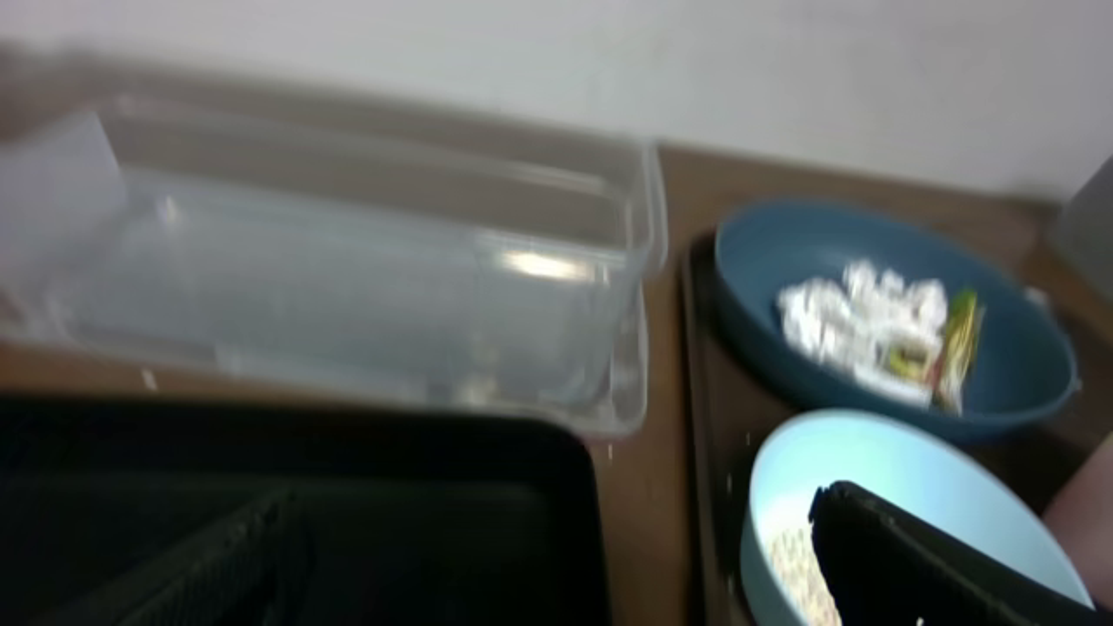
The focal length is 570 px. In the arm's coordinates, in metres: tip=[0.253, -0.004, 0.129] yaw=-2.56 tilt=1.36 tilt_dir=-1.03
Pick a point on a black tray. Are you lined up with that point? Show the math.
Black tray: at (348, 505)
Going straight down, the gripper lands: below the picture
Error right in the picture ≈ -0.066 m
Error up in the picture ≈ 0.080 m
Picture right, in the arm's axes = (cos(yaw), sin(yaw)) = (cos(-2.56), sin(-2.56)) = (-0.836, -0.549)
Picture up, in the arm's axes = (-sin(yaw), cos(yaw)) = (0.549, -0.836)
Move = error right × picture right + error up × picture up = -0.066 × (-0.836, -0.549) + 0.080 × (0.549, -0.836) = (0.099, -0.031) m
Goal = tip + move = (0.253, -0.004) + (0.099, -0.031) = (0.352, -0.035) m
Length of the move = √(0.099² + (-0.031)²) = 0.104 m
Lined up (within 0.02 m)? 0.104 ≥ 0.02, so no
